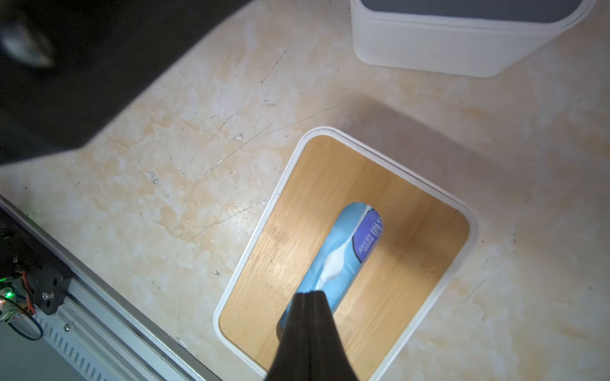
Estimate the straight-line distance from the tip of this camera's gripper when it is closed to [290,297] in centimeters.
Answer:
6.8

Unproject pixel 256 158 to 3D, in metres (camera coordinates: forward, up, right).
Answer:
(0.218, 0.028, -0.050)

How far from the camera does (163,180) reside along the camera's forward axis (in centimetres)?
24.7

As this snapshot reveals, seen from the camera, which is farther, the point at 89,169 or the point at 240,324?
the point at 89,169

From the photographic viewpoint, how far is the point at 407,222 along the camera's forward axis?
136 millimetres

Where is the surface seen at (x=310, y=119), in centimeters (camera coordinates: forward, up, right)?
(20.3, 6.0, 0.4)

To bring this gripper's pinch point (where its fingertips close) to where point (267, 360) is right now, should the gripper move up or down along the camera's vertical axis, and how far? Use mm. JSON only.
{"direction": "down", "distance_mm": 74}

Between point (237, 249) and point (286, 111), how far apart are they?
0.14 metres

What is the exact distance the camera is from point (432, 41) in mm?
137

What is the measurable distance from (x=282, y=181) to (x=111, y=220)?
262 mm

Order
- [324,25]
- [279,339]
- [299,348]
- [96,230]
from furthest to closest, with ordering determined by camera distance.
[96,230] → [324,25] → [279,339] → [299,348]

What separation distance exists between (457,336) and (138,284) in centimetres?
35.3

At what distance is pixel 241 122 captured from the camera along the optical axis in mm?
219

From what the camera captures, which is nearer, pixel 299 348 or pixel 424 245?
pixel 299 348

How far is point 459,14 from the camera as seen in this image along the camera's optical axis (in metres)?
0.12

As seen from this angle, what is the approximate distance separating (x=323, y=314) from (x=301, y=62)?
197mm

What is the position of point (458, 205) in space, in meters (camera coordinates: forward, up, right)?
(0.128, -0.010, 0.091)

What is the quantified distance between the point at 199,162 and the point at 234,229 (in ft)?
0.26

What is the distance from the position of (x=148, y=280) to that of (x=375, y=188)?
291 millimetres

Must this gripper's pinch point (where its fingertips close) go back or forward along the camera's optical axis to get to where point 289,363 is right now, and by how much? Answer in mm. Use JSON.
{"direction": "back", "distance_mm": 37}

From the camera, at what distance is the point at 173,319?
0.26 m

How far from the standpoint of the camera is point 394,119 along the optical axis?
0.19 m

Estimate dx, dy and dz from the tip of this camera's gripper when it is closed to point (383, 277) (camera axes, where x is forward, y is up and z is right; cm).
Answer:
(4.6, -0.5, 5.1)

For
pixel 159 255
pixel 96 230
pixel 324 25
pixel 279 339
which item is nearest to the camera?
pixel 279 339

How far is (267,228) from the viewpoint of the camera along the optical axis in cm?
15.7

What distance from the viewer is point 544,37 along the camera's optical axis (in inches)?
4.48

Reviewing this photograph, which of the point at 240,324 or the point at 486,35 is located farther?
the point at 240,324
